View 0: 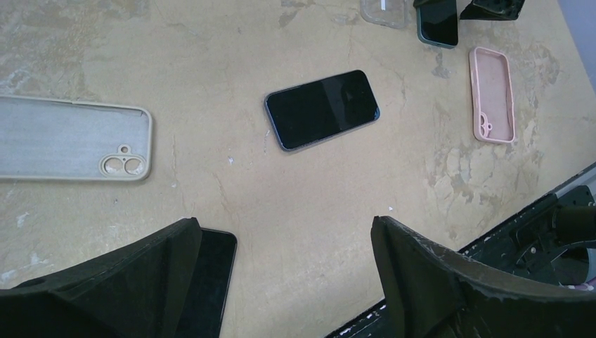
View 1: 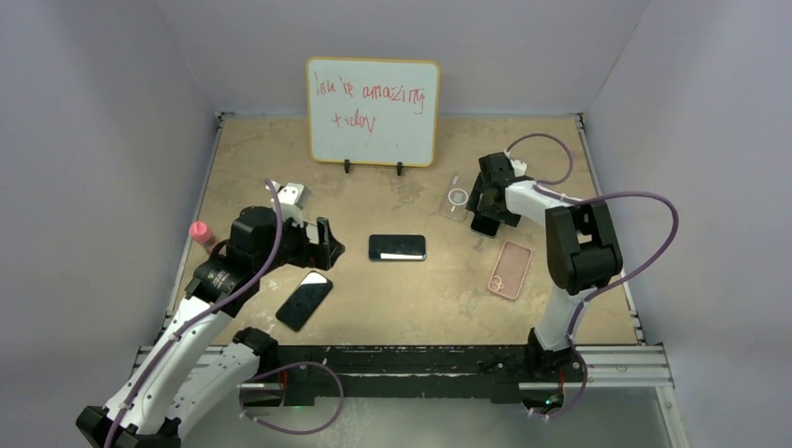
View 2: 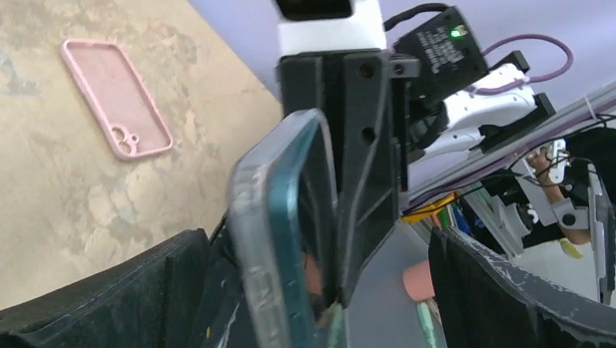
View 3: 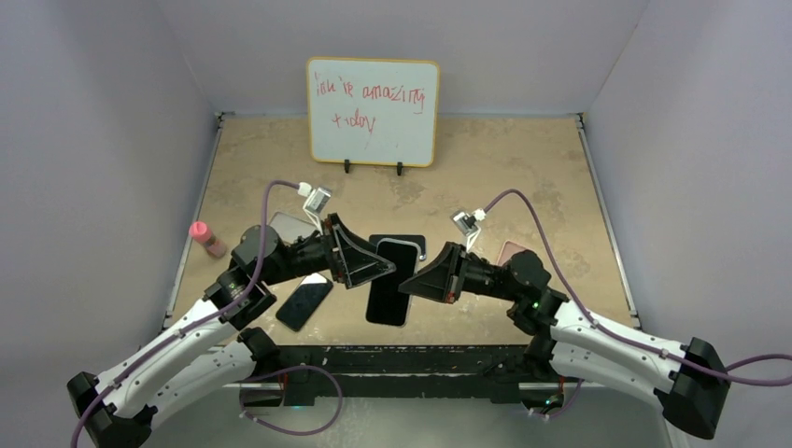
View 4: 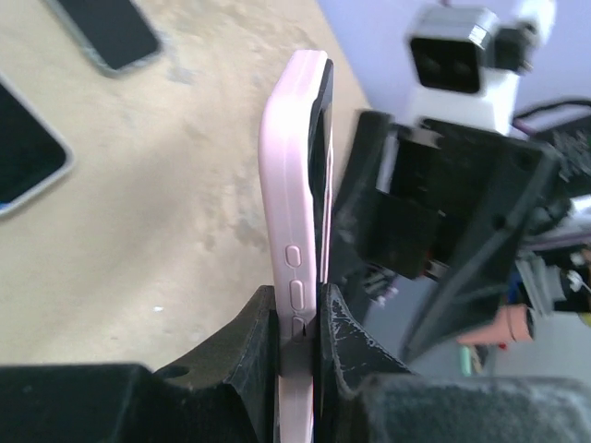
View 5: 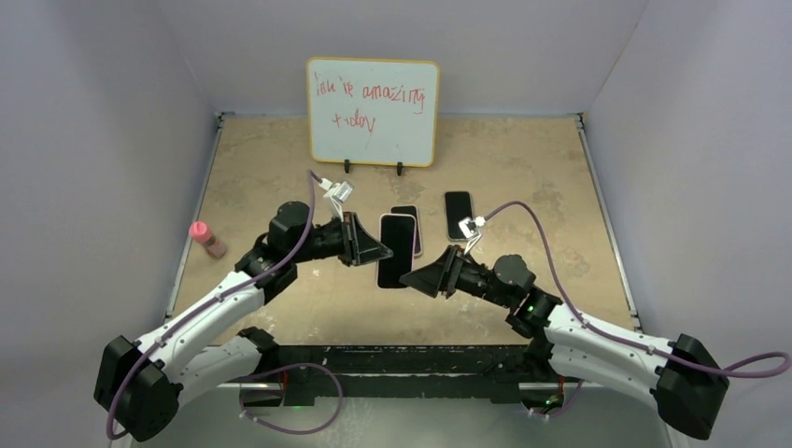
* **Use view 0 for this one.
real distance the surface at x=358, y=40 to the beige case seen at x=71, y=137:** 13.9 in
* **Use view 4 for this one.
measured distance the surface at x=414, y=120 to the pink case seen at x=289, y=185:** 7.0 in
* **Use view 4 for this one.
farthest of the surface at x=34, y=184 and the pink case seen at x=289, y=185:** The surface at x=34, y=184
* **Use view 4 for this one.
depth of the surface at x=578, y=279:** 49.0 in
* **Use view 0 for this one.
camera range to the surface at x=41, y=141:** 10.9 in
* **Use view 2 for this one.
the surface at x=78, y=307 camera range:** 3.3 in
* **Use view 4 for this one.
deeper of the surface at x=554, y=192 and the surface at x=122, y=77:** The surface at x=122, y=77
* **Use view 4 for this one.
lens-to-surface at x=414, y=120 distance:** 9.5 in
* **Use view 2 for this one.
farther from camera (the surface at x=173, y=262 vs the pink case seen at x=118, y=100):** The pink case seen at x=118, y=100
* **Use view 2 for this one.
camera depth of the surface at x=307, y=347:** 5.0 in
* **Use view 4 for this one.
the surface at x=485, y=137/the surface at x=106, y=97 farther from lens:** The surface at x=106, y=97
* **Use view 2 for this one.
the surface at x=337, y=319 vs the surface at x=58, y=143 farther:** The surface at x=58, y=143
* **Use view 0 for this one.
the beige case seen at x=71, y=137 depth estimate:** 11.2 in
